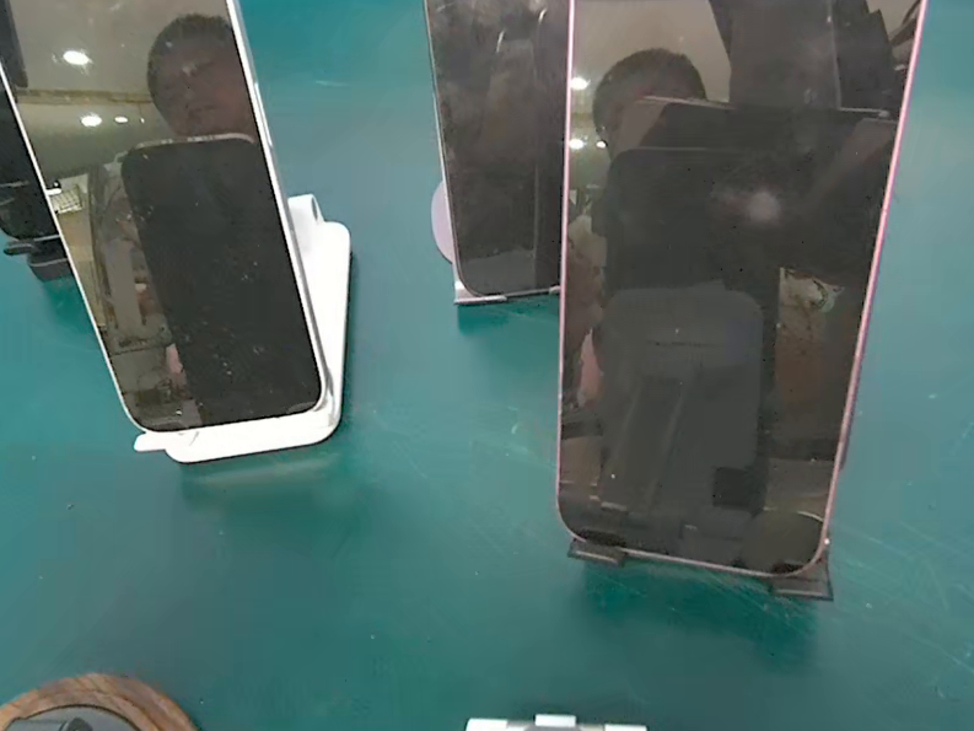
Operator: I'm about to grab the dark phone at [211, 227]. How wide is it?
Robot: 1.8 inches
Operator: So how far is the dark phone at [211, 227] from the white lipped stand at [211, 447]?
Robot: 2.9 inches
